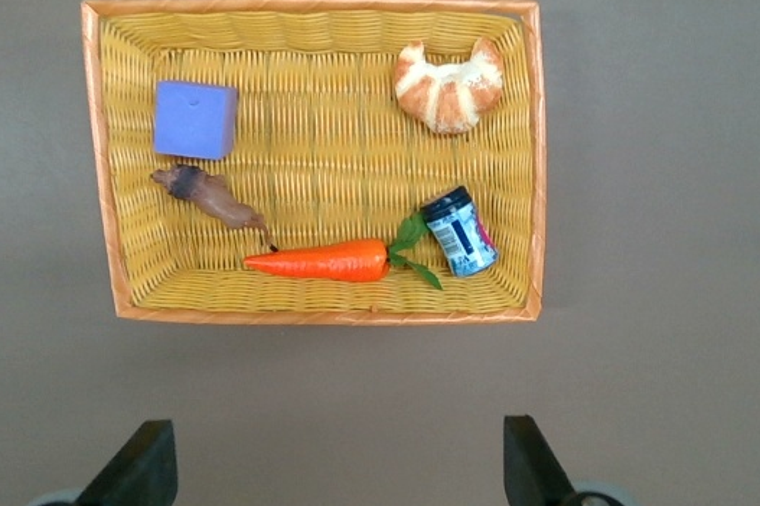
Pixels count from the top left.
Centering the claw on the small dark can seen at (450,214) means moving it 8.1 cm right and 2.7 cm up.
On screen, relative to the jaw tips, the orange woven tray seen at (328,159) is higher.
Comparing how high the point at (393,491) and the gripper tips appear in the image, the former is lower.
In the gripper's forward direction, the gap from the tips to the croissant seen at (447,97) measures 34.7 cm.
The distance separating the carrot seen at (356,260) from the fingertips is 37.0 cm.
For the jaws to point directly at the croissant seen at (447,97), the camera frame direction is up.
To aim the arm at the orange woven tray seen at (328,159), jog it 3.5 cm left and 7.7 cm up.
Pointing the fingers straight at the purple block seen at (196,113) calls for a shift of 14.4 cm left and 11.7 cm up.
